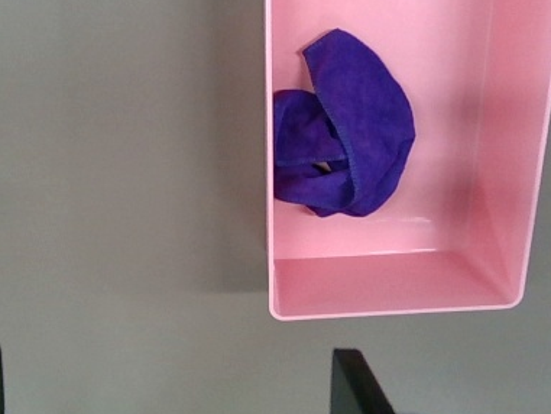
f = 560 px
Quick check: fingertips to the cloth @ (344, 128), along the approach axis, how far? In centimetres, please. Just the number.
36.2
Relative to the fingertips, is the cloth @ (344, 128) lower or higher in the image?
higher
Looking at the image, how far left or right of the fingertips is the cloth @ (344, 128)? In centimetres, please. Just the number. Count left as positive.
-13.9
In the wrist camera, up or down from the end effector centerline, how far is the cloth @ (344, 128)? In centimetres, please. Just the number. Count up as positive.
4.5
